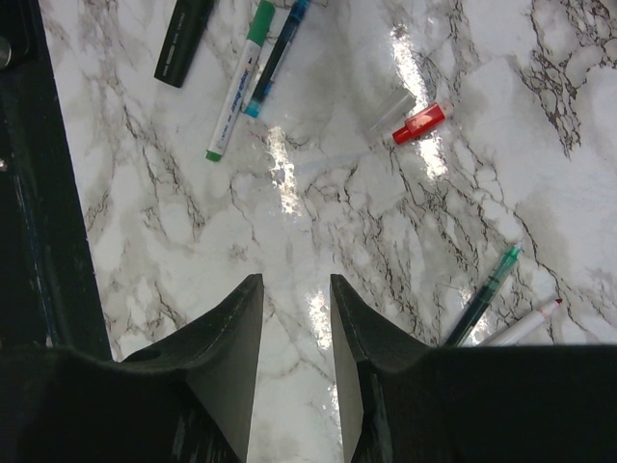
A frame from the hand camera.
When pixel (252, 123) and pixel (503, 36) are compared by distance to the camera, the closer is pixel (503, 36).
By my estimate, pixel (188, 318) is 12.1 inches from the camera.
By my estimate, pixel (455, 263) is 10.0 inches from the camera.
Looking through the camera, pixel (532, 109) is about 9.3 inches away.
